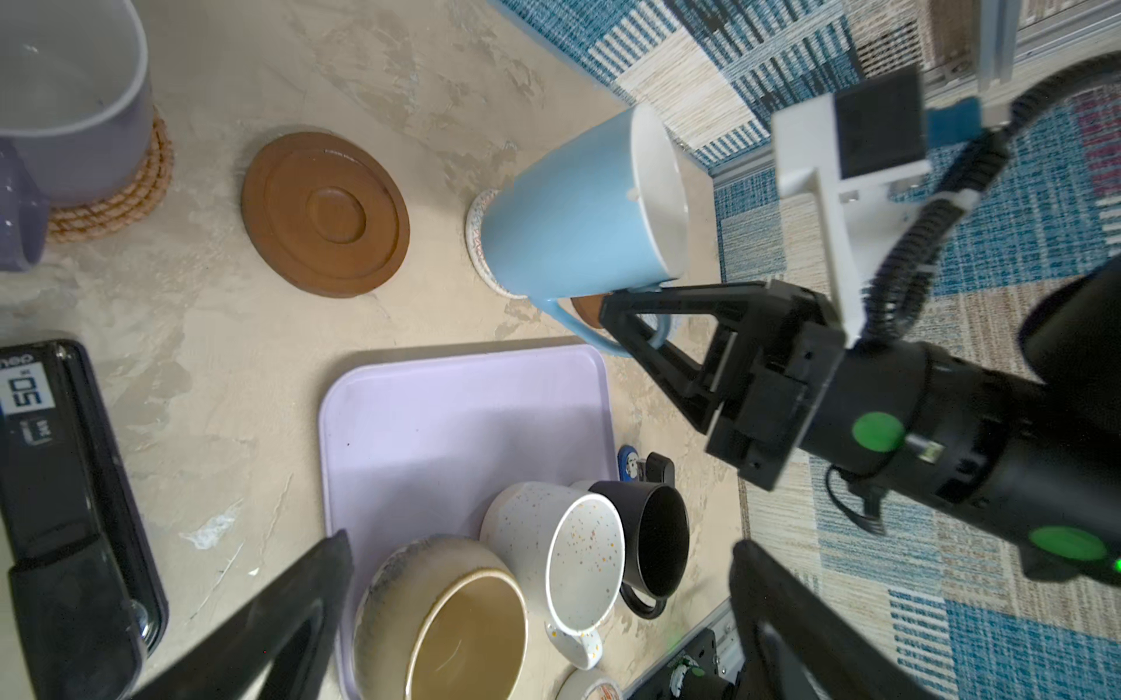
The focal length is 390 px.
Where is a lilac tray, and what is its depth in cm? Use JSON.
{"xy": [434, 431], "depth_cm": 32.0}
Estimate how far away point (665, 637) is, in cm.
50.7
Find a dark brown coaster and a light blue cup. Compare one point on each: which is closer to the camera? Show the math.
Dark brown coaster: at (324, 214), depth ≈ 27.9 cm
Light blue cup: at (585, 229), depth ≈ 18.7 cm
Compare the depths: 18.7 < 27.9
Closer: light blue cup
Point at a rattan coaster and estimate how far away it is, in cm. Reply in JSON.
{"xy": [87, 222], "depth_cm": 20.3}
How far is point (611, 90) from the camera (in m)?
0.600
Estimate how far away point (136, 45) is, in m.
0.160
